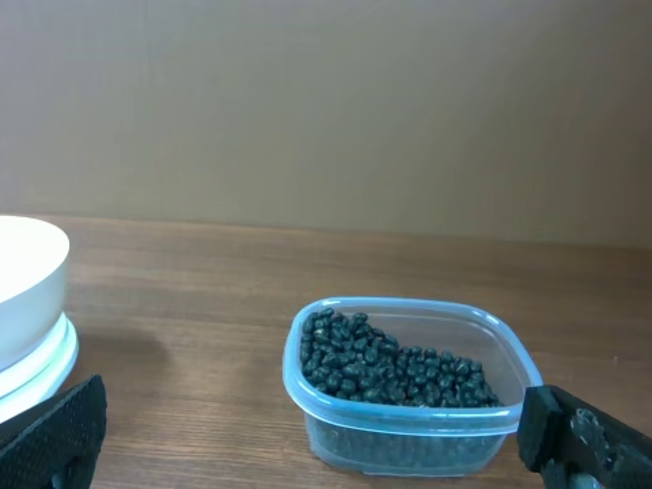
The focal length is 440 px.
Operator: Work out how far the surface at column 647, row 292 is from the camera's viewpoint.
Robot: about 529 millimetres
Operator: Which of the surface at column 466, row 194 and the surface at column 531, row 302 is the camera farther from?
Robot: the surface at column 466, row 194
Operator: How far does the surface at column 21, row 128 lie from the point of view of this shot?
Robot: about 577 millimetres
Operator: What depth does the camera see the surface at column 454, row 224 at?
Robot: about 638 millimetres
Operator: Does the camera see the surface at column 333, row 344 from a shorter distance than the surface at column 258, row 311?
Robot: yes
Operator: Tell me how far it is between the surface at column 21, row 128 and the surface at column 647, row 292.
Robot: about 823 millimetres
